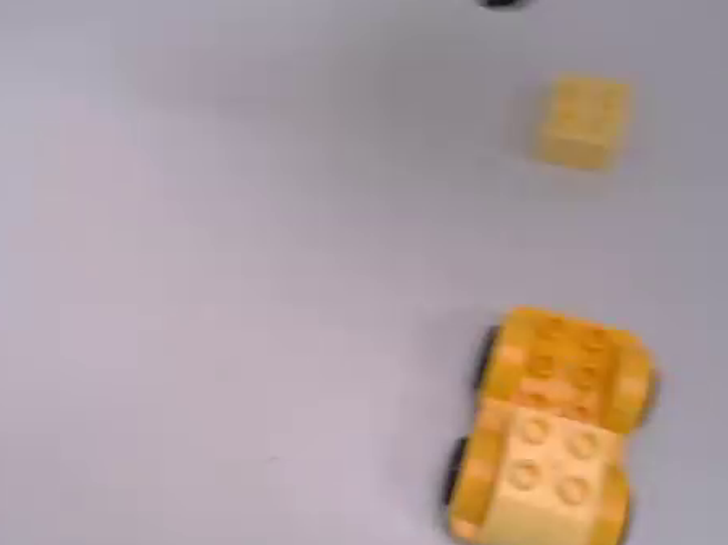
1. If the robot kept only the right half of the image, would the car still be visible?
Yes
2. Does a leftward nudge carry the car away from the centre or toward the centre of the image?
Toward the centre
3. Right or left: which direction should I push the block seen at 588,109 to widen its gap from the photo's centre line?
Right
